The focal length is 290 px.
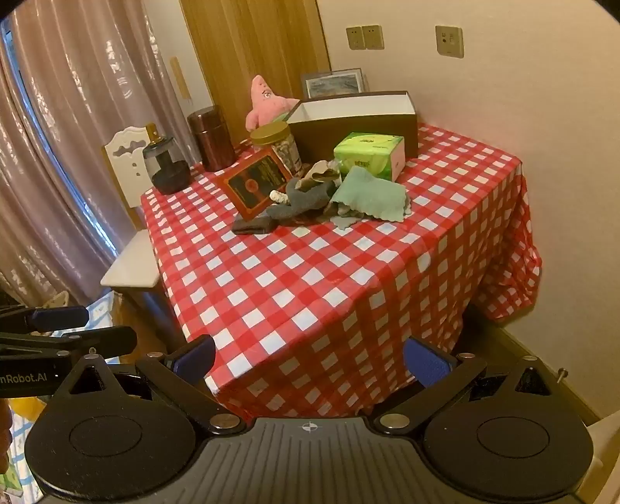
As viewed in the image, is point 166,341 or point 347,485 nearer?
point 347,485

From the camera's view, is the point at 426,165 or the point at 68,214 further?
the point at 68,214

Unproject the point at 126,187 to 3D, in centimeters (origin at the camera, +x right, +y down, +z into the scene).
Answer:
(-90.7, -40.0, 119.7)

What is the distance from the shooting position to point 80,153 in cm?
119.3

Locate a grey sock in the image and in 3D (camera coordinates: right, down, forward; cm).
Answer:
[305,202], at (-0.6, -12.0, 51.8)

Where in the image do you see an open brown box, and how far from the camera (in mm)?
(352, 120), 611 mm

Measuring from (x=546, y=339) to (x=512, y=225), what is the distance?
0.46m

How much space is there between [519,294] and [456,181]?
53.2cm

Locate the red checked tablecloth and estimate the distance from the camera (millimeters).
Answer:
(329,279), 436 millimeters

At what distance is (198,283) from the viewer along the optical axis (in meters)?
0.49

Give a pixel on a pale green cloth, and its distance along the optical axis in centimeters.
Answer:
(372, 194), 50.6 centimeters

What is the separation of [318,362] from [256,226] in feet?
0.91

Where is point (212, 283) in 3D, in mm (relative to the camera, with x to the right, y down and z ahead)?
(-166, 26, 483)

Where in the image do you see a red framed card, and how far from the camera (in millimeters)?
(257, 180), 570 millimeters

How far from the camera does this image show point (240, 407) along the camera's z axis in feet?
1.24

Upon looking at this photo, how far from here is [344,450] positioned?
46mm

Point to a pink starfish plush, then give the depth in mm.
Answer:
(265,103), 828 mm

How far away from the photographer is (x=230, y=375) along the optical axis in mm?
352

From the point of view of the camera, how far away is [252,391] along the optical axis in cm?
37.8

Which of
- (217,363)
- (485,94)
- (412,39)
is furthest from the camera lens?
(412,39)

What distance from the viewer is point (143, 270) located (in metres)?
1.11

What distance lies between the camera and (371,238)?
485 millimetres

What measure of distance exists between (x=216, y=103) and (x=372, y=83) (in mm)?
552
